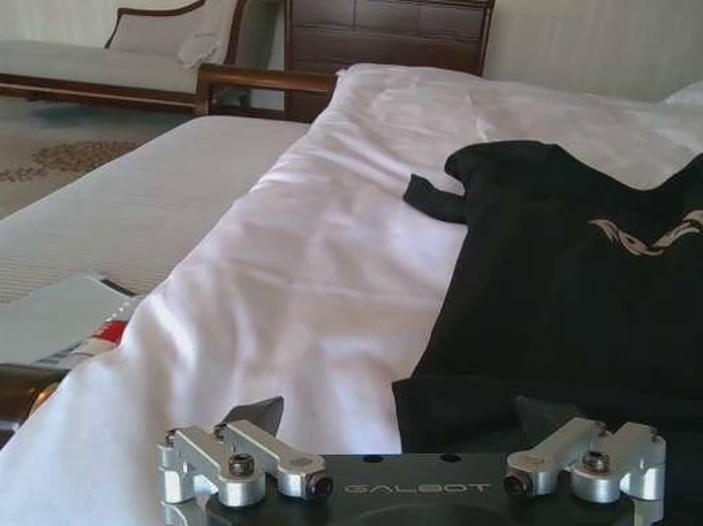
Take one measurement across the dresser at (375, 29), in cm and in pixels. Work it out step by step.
Physical size ≈ 112.3 cm
Edge pixels: (286, 26), (488, 33)
Size in pixels = sqrt((488 - 286)^2 + (33 - 26)^2) = 202 px
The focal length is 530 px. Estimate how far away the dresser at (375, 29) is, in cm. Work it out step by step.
Depth = focal length * physical size / size in pixels = 530 * 112.3 / 202 = 294.6 cm
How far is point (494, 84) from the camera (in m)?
1.465
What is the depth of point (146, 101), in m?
2.991
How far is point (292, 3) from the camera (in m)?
2.909
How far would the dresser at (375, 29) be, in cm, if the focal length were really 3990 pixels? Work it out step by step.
Depth = focal length * physical size / size in pixels = 3990 * 112.3 / 202 = 2218.2 cm
